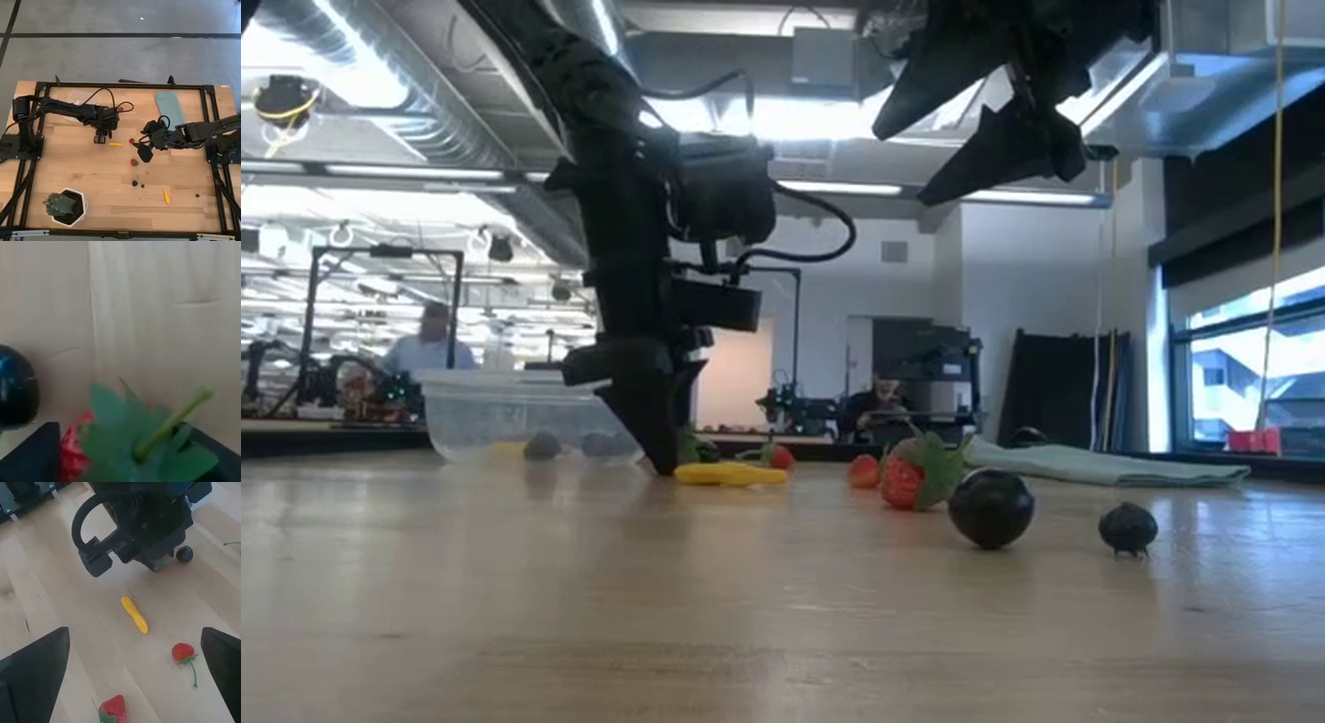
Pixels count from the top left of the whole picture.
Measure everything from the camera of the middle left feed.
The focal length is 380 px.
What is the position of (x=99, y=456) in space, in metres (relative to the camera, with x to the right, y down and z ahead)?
(-0.005, 0.022, 0.086)

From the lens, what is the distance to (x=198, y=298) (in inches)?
4.22

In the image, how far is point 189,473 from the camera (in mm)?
83

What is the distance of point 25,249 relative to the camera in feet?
0.366

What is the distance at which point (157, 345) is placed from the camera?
0.109 meters

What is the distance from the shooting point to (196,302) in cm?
10.7

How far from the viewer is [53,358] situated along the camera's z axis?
0.372 feet

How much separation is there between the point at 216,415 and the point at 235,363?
15 millimetres

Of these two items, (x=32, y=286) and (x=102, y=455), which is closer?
(x=102, y=455)

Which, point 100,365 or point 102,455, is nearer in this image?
point 102,455

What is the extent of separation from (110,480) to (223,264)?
0.209ft

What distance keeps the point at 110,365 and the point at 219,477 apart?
0.157 feet

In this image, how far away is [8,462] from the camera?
0.074m

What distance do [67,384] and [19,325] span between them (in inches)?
0.91

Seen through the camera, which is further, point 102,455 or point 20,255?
point 20,255

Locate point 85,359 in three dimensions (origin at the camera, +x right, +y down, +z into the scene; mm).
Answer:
(-11, 0, 112)

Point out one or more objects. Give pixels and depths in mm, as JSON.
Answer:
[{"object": "strawberry", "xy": [107, 467], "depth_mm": 85}]

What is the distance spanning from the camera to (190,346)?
10.8 cm
